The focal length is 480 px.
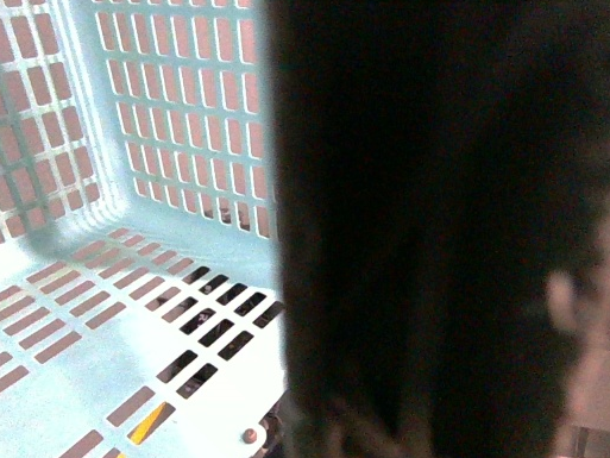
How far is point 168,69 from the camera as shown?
0.293 meters

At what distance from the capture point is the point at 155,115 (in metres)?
0.315

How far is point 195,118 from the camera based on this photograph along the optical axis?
0.989 feet

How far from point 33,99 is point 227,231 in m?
0.136

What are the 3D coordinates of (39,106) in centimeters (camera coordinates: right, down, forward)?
(-16.4, -7.6, 29.8)

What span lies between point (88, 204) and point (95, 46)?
10.6 centimetres

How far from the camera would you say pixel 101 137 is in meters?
0.332

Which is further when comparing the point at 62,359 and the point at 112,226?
the point at 112,226

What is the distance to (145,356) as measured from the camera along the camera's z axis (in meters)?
0.248

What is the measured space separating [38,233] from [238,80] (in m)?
0.168

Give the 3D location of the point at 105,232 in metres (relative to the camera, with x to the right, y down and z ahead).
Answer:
(-0.141, 0.003, 0.339)

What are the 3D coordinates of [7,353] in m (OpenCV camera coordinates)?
(-0.157, 0.066, 0.254)

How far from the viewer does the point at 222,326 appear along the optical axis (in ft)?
0.872

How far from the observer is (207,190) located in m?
0.321

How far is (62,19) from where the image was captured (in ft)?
0.968

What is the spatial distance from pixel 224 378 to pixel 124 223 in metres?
0.169

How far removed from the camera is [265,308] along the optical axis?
0.884ft

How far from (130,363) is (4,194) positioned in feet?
0.462

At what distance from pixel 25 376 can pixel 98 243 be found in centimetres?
11.0
